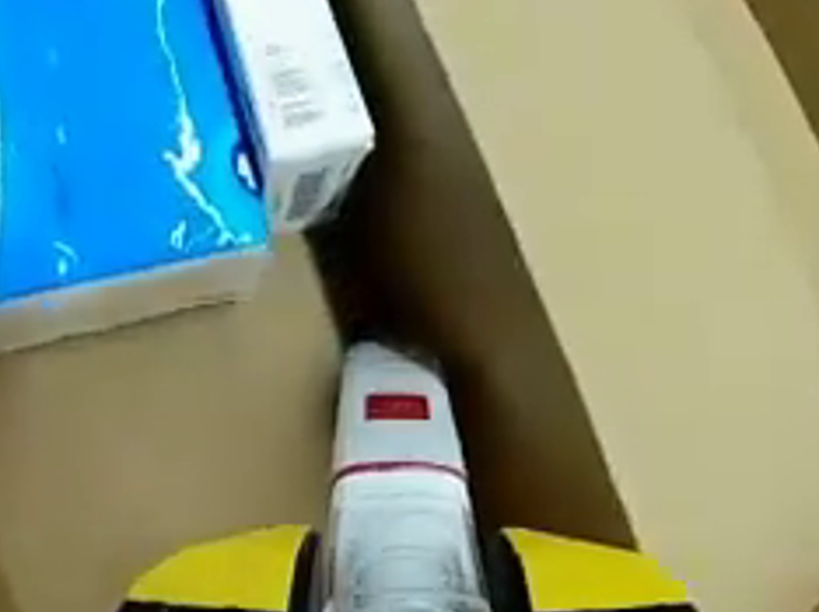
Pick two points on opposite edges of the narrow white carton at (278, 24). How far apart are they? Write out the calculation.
Actual size ≈ 2.9 cm
Edges: (226, 39), (331, 11)
Apparent size = √((331 - 226)² + (39 - 11)²) = 109 px
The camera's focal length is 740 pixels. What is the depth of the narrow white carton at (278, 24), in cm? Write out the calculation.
Distance = focal length × actual size / apparent size = 740 × 2.9 / 109 = 19.7 cm
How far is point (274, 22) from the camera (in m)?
0.192
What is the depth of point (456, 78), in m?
0.167
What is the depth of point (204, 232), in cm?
17.9
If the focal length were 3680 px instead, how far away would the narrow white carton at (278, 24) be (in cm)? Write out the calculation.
Distance = focal length × actual size / apparent size = 3680 × 2.9 / 109 = 97.9 cm
